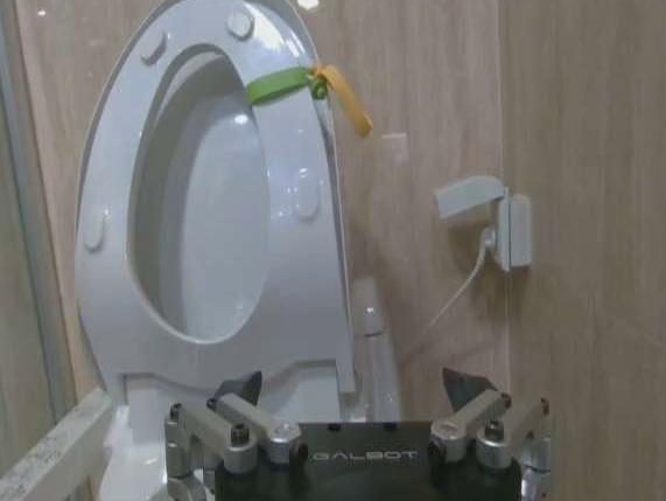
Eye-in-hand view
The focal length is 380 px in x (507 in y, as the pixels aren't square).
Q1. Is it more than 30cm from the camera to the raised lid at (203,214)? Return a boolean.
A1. True

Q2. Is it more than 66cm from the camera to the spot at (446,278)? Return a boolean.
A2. True

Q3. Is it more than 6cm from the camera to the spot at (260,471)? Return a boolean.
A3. True

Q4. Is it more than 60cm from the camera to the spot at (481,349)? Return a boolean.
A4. True

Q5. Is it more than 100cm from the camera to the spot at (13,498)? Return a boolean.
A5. False

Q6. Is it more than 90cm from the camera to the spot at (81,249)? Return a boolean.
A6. False

